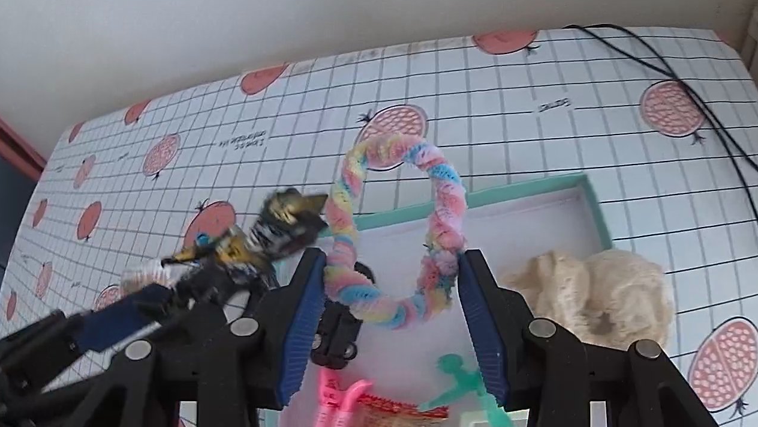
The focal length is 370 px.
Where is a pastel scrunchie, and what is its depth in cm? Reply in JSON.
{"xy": [346, 286], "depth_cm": 10.8}
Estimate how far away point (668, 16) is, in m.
0.329
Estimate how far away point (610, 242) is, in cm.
19.0
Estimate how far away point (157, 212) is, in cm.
37.2
